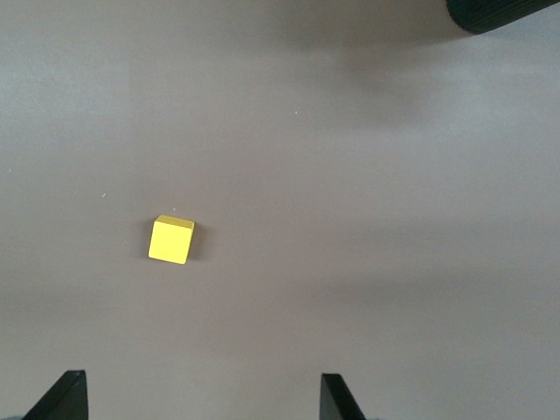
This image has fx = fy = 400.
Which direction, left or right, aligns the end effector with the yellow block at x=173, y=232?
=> left
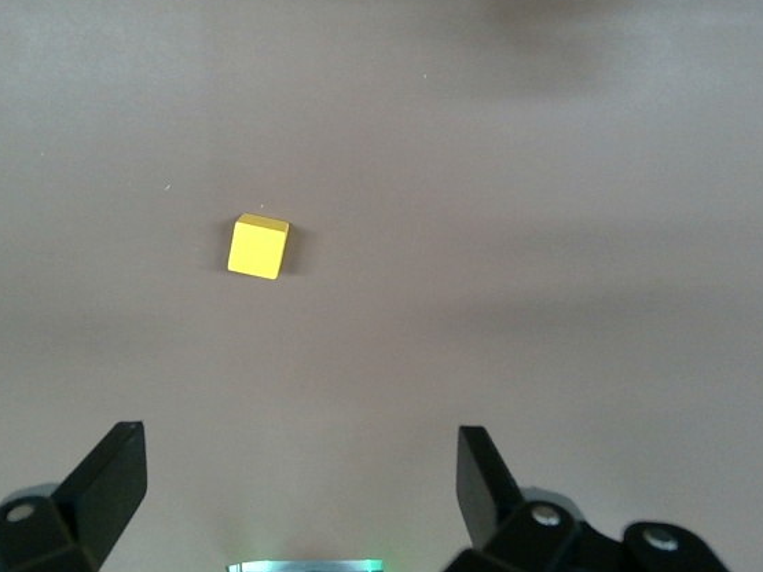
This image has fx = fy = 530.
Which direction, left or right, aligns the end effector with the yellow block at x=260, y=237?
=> left
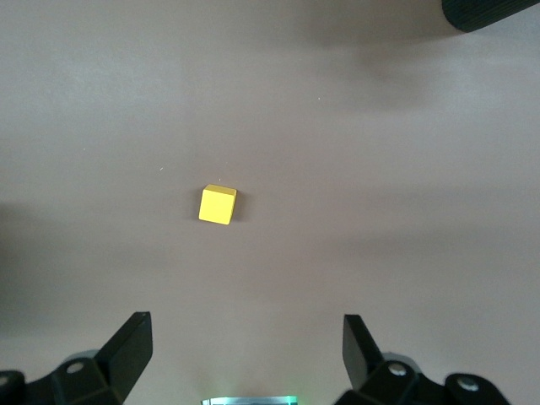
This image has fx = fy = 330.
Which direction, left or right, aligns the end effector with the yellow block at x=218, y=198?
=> left
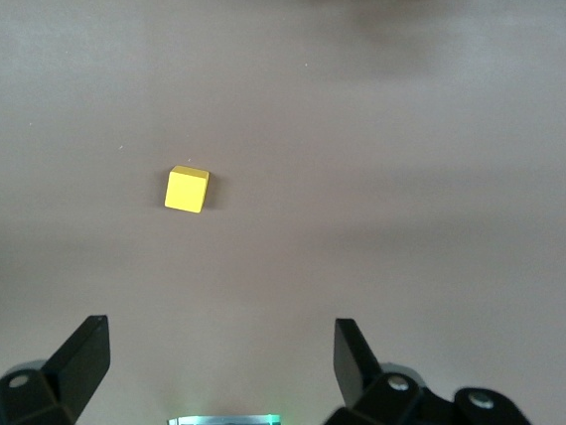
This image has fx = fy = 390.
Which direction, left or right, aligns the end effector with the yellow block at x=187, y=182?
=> left
